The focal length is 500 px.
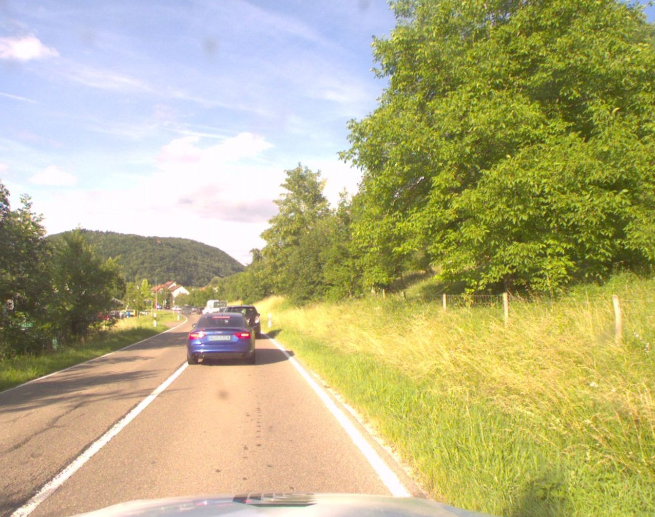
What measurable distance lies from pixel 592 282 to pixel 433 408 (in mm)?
10209

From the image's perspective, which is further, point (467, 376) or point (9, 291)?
point (9, 291)

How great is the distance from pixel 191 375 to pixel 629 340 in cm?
818

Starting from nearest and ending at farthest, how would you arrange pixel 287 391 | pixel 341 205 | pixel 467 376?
1. pixel 467 376
2. pixel 287 391
3. pixel 341 205

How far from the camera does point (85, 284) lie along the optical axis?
70.9ft

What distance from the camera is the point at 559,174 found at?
1367cm

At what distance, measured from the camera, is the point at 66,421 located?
6.16m

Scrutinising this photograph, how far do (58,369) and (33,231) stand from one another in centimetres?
822

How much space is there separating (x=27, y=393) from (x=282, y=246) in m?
38.7

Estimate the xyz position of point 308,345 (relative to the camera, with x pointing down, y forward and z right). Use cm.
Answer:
(303, 1722, -77)

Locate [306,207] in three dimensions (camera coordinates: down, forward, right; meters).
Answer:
(-4.69, 48.34, -2.37)

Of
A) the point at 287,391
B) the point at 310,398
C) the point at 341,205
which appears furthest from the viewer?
the point at 341,205

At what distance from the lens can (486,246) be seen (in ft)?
47.1

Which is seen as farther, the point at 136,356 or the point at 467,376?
the point at 136,356

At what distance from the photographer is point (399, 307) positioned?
20.2m

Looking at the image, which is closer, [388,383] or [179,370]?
[388,383]

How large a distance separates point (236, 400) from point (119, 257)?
16.8 m

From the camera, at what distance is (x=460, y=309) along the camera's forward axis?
49.8 feet

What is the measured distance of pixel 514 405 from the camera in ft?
19.7

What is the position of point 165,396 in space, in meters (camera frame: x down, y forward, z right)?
(2.34, 8.08, -2.80)

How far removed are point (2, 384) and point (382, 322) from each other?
1261 cm

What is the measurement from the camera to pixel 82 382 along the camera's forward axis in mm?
9437

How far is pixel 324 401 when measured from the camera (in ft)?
25.6
